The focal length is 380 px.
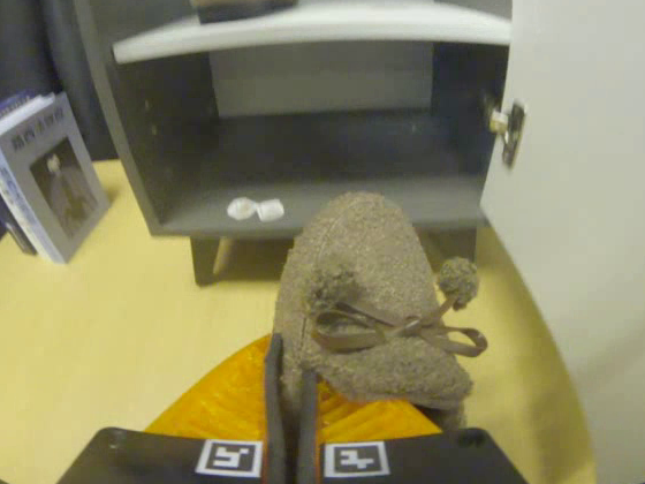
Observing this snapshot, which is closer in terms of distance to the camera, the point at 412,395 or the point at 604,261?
the point at 412,395

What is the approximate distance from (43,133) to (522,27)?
58.8 cm

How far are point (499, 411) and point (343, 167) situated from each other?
1.192 feet

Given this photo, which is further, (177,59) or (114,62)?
(177,59)

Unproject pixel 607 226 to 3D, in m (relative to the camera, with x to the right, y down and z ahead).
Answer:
(0.171, -0.004, 0.179)

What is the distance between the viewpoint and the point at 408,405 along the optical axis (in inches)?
4.08

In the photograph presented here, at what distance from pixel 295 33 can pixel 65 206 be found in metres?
0.468

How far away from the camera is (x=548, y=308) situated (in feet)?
0.821

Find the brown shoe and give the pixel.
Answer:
(376, 308)

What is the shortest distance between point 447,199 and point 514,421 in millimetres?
279

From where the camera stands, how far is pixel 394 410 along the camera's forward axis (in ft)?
0.323

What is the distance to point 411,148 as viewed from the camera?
472 millimetres

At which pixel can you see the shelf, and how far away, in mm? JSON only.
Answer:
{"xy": [316, 27], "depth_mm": 230}

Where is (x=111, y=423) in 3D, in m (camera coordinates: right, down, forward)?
(-0.215, 0.230, 0.310)

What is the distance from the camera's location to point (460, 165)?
43.0 centimetres

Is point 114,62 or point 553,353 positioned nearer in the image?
point 114,62

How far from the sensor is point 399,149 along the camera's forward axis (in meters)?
0.472

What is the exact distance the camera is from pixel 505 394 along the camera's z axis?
33.2 cm

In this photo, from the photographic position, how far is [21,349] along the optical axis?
0.363 metres
